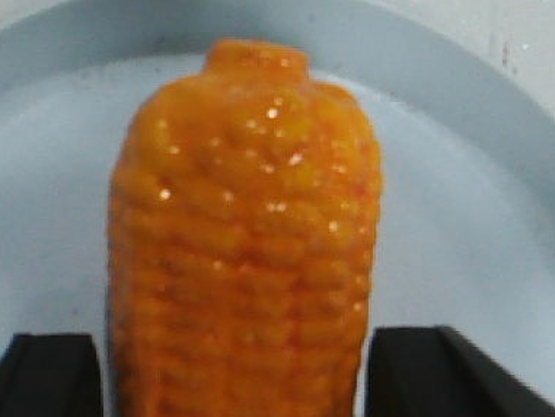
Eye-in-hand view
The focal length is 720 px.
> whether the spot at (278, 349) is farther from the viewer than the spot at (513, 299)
No
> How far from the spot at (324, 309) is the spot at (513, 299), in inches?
3 inches
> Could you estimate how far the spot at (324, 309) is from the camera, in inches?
4 inches
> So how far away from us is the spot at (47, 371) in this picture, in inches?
4 inches
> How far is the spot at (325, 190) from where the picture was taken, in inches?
4 inches
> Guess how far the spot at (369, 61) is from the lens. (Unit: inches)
6 inches
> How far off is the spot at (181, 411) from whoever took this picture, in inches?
4 inches
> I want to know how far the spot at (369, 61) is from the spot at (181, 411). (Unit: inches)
3 inches
